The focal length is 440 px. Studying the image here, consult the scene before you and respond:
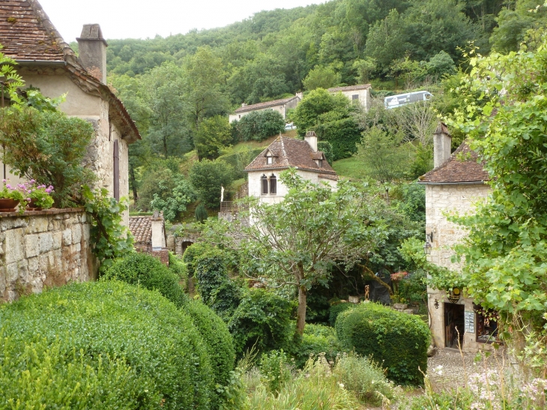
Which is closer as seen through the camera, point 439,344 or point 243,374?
point 243,374

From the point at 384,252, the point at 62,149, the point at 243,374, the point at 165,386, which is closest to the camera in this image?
the point at 165,386

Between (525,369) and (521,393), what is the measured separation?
693mm

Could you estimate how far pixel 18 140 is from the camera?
5.03 m

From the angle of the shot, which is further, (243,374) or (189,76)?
(189,76)

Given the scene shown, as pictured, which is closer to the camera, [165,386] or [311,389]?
[165,386]

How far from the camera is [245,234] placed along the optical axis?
11.9m

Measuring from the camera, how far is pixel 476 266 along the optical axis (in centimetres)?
573

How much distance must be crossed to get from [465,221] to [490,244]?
0.42 m

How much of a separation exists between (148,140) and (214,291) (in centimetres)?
3696

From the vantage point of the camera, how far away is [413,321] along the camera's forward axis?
11.7m

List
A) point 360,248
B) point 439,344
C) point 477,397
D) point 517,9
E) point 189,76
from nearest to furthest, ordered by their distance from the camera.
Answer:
point 477,397 → point 360,248 → point 439,344 → point 517,9 → point 189,76

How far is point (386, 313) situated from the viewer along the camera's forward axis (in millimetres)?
11938

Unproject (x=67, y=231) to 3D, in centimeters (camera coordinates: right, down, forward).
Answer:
(-248, 32, 530)

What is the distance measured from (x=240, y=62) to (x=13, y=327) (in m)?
72.2

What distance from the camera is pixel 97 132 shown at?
7.23 metres

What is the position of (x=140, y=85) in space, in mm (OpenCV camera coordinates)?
(-15815, -14166, 52281)

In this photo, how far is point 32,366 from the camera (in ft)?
7.70

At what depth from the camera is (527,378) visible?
4668mm

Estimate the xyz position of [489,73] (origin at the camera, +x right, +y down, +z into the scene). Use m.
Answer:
(2.78, -1.69, 5.66)

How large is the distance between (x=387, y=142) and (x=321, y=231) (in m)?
19.6

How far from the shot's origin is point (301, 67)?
2623 inches

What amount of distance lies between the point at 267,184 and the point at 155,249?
12349 mm
